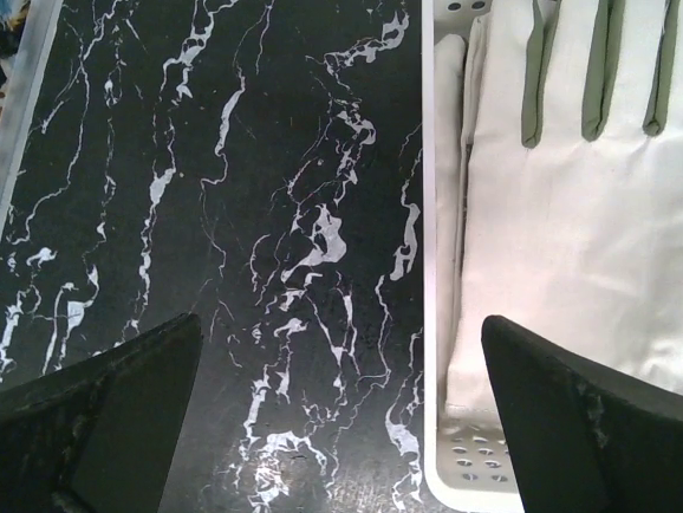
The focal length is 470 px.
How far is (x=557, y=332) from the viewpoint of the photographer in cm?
25.6

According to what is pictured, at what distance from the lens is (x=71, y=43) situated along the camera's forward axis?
342 mm

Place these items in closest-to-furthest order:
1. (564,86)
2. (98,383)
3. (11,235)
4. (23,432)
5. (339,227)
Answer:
(23,432)
(98,383)
(564,86)
(339,227)
(11,235)

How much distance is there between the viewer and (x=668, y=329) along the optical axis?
232 millimetres

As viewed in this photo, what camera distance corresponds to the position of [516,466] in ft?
0.390

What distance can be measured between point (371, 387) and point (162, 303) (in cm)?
15.6

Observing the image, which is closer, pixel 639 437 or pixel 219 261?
pixel 639 437

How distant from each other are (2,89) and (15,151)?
8.7 centimetres

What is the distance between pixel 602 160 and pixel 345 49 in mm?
180

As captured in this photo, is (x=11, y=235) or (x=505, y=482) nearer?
(x=505, y=482)

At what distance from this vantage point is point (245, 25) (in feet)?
1.079

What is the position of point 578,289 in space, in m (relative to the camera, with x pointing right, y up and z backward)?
(0.132, -0.018, -0.256)

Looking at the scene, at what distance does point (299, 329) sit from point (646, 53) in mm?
258

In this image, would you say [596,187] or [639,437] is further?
[596,187]

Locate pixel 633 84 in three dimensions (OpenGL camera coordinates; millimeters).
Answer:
(161, 95, -254)

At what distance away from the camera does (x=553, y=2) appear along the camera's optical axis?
0.847 feet

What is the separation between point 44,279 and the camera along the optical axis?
0.333 metres

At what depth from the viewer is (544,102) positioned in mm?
262

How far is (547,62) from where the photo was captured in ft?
0.852

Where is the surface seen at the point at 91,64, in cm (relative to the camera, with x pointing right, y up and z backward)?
(-18.3, 14.0, -33.9)

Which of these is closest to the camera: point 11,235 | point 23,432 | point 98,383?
point 23,432

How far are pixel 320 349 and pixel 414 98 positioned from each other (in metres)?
0.180
